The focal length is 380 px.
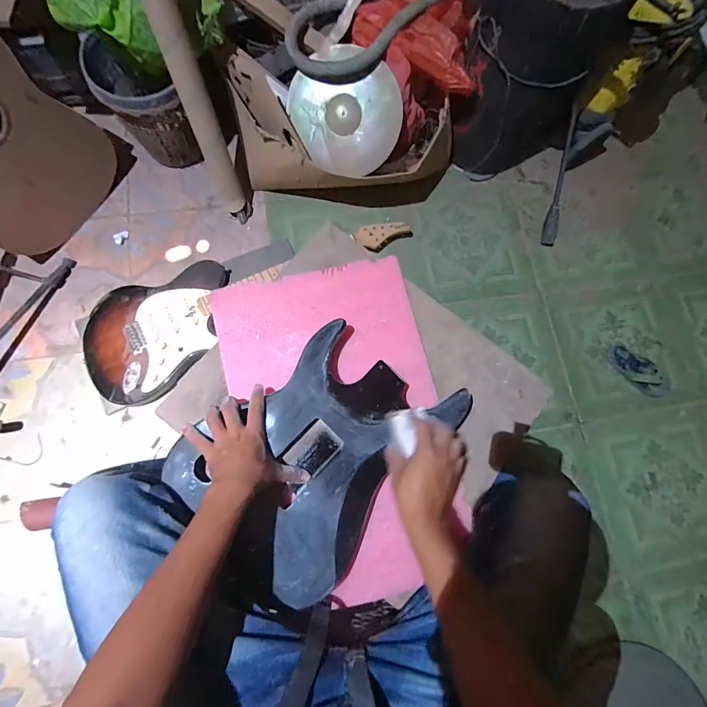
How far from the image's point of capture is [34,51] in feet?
3.23

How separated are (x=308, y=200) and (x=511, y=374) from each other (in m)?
0.82

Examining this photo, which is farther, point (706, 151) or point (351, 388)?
point (706, 151)

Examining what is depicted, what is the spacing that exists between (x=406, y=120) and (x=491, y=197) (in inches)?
15.17

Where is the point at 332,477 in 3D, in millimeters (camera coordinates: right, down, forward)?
(-31, 183, 562)

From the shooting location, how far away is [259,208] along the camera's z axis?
1147 millimetres

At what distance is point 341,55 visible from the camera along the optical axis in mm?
921

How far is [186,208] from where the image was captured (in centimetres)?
113.8

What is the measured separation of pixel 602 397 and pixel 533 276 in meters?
0.41

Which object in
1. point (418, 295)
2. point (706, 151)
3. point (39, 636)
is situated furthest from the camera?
point (706, 151)

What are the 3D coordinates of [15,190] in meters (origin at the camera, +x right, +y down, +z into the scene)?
(-0.792, -0.381, 0.891)

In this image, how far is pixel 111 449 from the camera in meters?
0.98

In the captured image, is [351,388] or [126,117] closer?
[351,388]

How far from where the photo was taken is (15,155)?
845mm

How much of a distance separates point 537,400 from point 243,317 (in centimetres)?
53.5

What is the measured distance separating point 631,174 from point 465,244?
658 mm

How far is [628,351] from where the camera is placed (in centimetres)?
113.5

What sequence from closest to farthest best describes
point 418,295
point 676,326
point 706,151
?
point 418,295 → point 676,326 → point 706,151

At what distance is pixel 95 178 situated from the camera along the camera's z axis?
105.3 centimetres

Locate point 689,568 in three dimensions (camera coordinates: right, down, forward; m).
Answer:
(0.884, 0.567, 1.002)

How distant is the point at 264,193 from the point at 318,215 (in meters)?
0.17

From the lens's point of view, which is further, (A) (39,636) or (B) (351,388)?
(A) (39,636)

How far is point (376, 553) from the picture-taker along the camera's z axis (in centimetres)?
59.5
